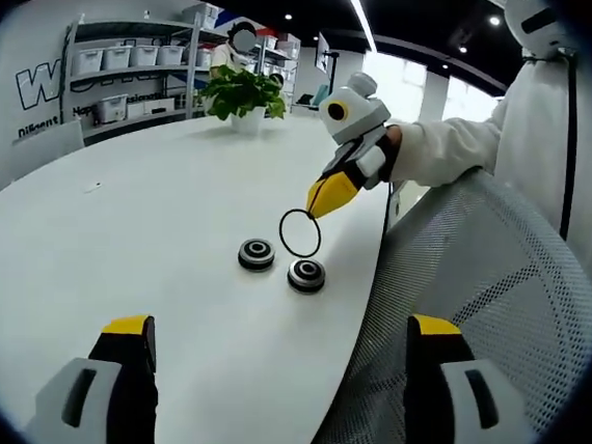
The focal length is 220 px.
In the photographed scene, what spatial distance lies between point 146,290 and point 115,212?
0.683 feet

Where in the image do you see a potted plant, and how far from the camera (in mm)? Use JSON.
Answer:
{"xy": [239, 93], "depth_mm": 734}

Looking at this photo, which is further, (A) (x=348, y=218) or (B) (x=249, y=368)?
(A) (x=348, y=218)

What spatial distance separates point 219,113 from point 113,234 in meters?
0.71

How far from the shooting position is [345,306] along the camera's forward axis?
0.751ft

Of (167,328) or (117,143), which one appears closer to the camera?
(167,328)

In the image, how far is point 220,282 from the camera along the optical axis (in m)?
0.23

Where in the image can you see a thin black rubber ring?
(300,233)

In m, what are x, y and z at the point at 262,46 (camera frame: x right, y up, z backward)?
(-0.531, 2.919, -2.742)

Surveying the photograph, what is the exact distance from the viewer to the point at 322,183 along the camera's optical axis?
8.68 inches

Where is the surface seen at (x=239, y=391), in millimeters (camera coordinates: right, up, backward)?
(-44, -138, -134)

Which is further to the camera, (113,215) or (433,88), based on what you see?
(433,88)

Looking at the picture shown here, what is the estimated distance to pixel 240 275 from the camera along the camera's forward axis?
0.801 ft

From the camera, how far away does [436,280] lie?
0.689ft

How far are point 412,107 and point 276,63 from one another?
3458 millimetres

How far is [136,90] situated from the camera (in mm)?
1812

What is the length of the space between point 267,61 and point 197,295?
15.483 ft

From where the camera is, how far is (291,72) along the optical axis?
4054mm

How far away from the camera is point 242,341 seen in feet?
0.58
